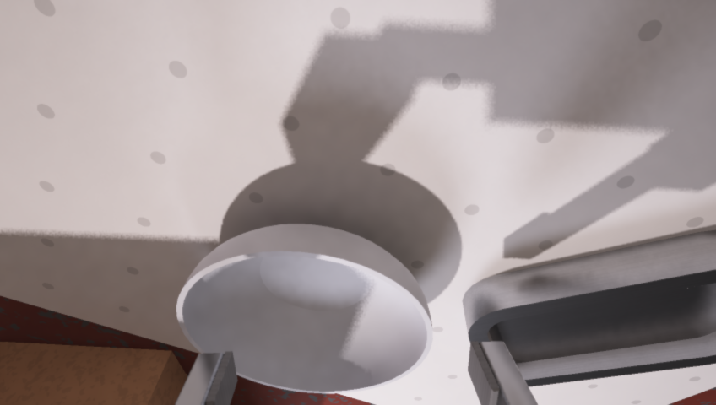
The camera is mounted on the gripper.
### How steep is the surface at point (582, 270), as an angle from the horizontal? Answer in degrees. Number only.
90

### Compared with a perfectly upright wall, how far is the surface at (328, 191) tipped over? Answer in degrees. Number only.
90

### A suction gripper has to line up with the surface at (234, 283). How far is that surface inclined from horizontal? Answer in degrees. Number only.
36

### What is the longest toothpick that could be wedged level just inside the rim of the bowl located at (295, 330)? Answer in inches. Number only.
3.3

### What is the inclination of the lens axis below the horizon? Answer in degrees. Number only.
50

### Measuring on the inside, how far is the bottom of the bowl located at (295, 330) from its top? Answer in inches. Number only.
1.0

